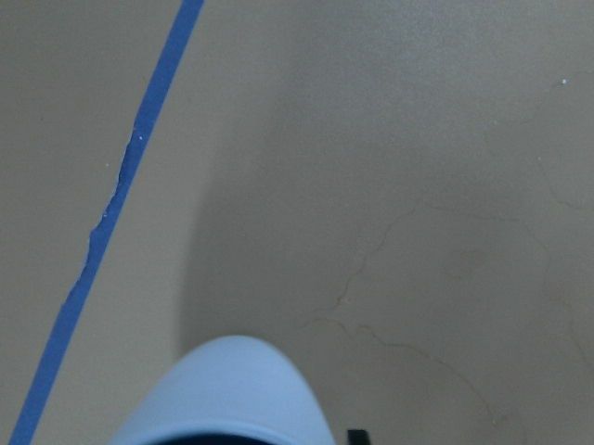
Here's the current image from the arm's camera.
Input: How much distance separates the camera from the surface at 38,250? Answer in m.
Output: About 0.210 m from the camera.
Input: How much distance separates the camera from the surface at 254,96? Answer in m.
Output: About 0.208 m from the camera.
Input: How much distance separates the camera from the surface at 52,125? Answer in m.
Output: About 0.209 m from the camera.
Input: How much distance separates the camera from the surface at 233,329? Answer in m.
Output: About 0.209 m from the camera.
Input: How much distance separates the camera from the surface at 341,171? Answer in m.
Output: About 0.208 m from the camera.
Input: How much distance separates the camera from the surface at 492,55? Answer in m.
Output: About 0.207 m from the camera.
